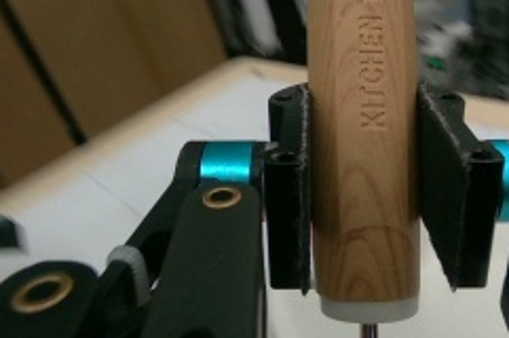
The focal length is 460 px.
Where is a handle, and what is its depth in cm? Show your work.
Pixel: (362, 66)
Endpoints: (311, 88), (415, 88)
Size in pixels = 415 - 311 = 104 px
True size: about 2.0 cm
Depth = focal length * true size / size in pixels = 460 * 2.0 / 104 = 8.8 cm
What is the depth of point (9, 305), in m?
0.050
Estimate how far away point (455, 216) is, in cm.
7.3
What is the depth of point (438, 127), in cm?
7.9
